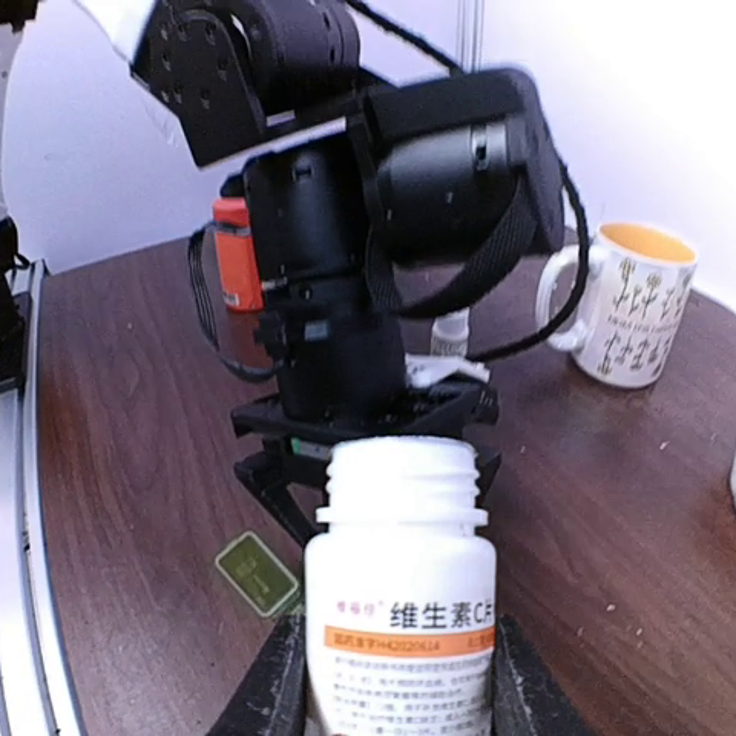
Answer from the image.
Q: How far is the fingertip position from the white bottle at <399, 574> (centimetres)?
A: about 2.8 cm
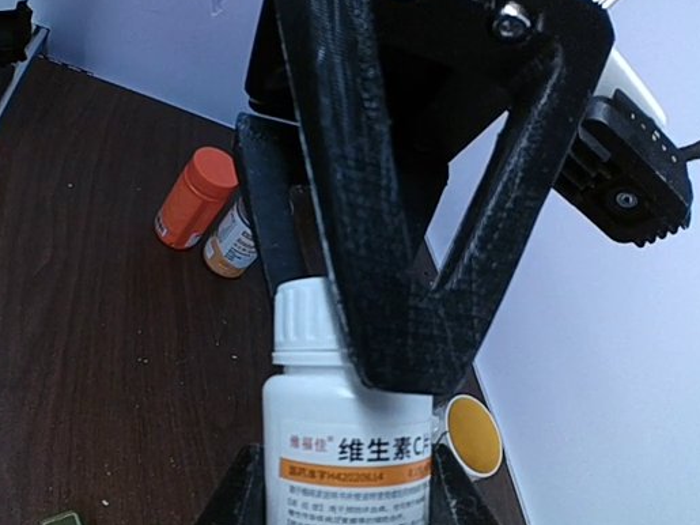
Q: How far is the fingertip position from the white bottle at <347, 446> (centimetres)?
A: about 3.2 cm
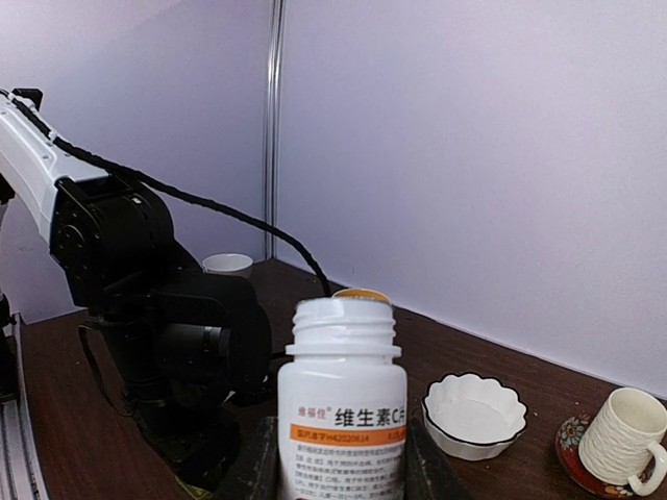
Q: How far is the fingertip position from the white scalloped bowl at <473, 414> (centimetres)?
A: about 40.8 cm
